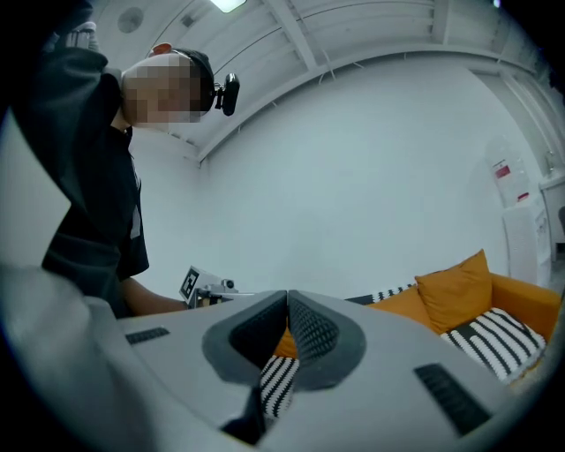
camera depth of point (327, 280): 35.0 in
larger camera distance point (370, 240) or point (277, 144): point (277, 144)
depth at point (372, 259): 30.2 in
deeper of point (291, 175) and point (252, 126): point (252, 126)
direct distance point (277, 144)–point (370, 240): 46.3 in
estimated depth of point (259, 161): 50.6 in
